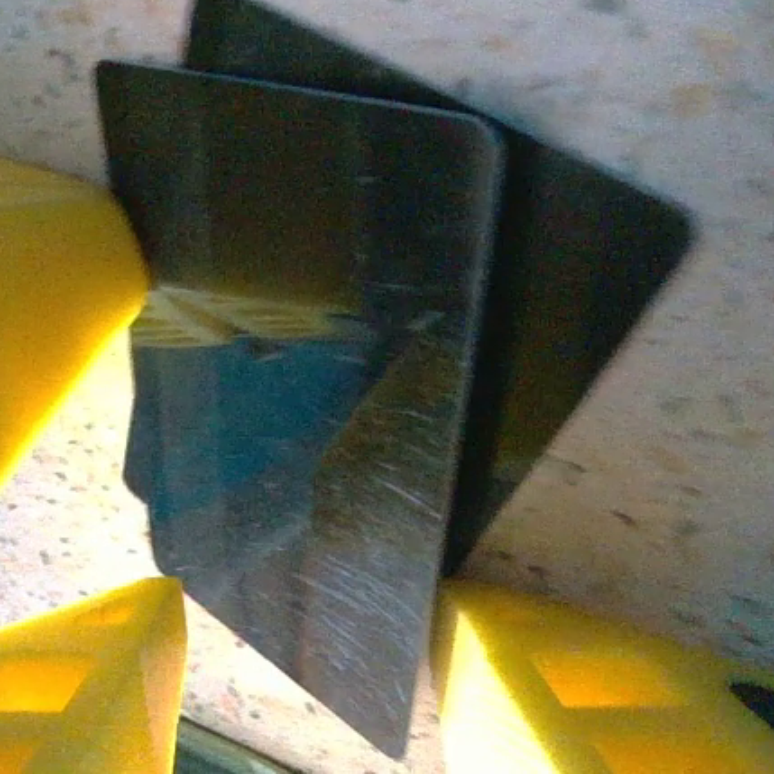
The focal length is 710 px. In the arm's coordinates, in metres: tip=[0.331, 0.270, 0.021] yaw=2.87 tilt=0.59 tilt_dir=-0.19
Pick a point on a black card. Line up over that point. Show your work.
Black card: at (293, 359)
Going straight down, the gripper lands at: (338, 570)
Offset right in the picture ≈ -0.007 m
Offset up in the picture ≈ 0.032 m
Picture right, in the arm's axes = (cos(yaw), sin(yaw)) = (cos(2.87), sin(2.87)) = (-0.963, 0.268)
Picture up, in the arm's axes = (-sin(yaw), cos(yaw)) = (-0.268, -0.963)
Move = offset right · picture right + offset up · picture up = -0.007 · (-0.963, 0.268) + 0.032 · (-0.268, -0.963) = (-0.002, -0.033) m
Goal = tip + move = (0.331, 0.270) + (-0.002, -0.033) = (0.329, 0.237) m
Distance to move = √((-0.002)² + (-0.033)²) = 0.033 m
Lined up before moving (within 0.02 m)? 0.033 ≥ 0.02, so no
